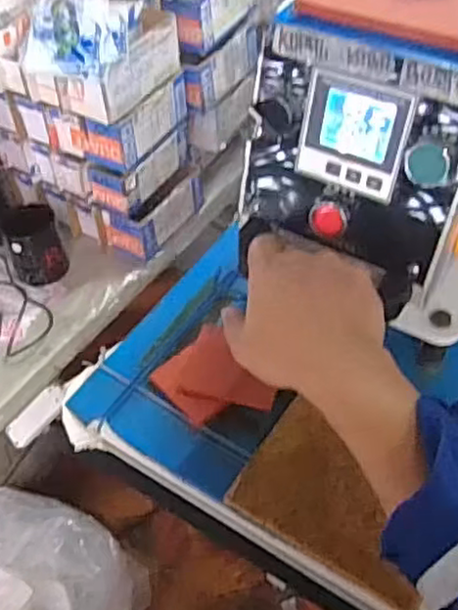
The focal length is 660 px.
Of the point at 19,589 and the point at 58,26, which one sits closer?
the point at 58,26

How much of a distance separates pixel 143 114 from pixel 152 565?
104.8 centimetres

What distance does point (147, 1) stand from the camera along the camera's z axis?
914 mm

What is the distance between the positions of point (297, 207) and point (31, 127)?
60.6 centimetres

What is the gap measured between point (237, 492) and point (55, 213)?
0.688m

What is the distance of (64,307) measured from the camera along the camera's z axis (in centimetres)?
99.1

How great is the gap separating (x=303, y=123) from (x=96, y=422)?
0.344m

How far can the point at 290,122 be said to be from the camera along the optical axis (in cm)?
45.9

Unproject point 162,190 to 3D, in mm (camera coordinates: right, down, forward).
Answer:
(-101, -170, 1002)

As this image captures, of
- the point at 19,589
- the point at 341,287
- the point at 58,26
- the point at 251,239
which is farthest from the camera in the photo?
the point at 19,589

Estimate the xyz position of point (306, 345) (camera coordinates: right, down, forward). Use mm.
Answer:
(47, 26, 404)

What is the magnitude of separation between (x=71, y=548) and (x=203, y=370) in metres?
0.553

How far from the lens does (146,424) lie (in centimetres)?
62.3

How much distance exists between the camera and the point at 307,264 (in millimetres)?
437

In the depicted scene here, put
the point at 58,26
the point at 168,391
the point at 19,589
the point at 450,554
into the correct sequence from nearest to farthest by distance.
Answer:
the point at 450,554 → the point at 168,391 → the point at 58,26 → the point at 19,589

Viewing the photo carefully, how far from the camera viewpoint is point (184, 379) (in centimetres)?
63.2

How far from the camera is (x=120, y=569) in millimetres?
1081

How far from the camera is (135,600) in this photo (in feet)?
3.807

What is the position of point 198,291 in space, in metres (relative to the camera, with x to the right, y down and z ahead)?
(-0.034, -0.013, 0.719)

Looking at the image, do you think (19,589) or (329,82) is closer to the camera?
(329,82)

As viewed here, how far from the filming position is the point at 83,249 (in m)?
1.059

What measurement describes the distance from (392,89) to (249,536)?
1.227 feet
